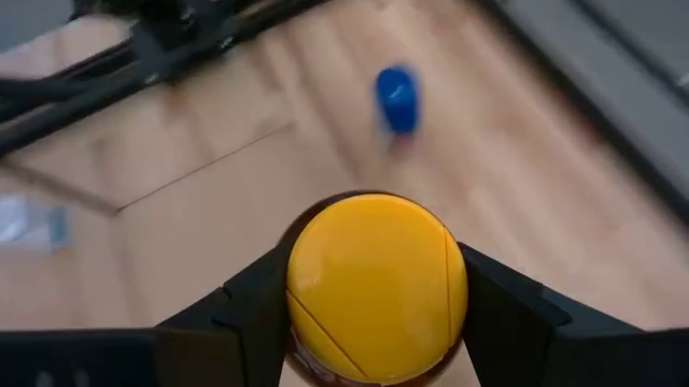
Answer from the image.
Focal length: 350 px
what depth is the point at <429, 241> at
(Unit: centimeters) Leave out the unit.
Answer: 8.7
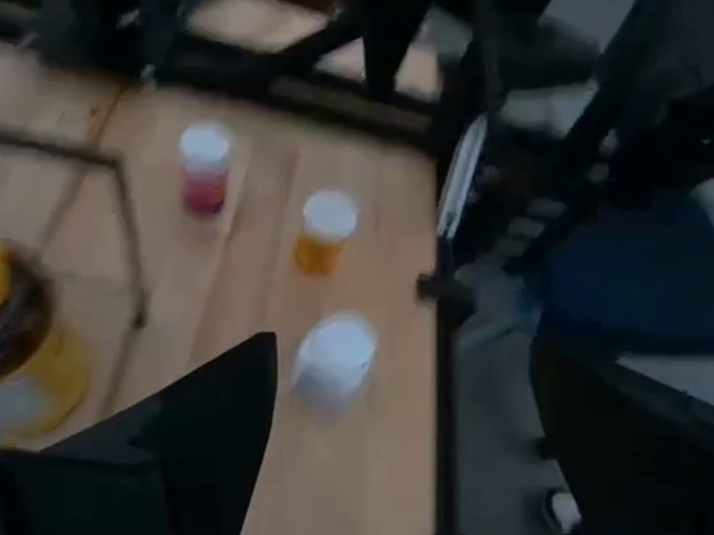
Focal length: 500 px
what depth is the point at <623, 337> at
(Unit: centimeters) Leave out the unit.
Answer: 86.0
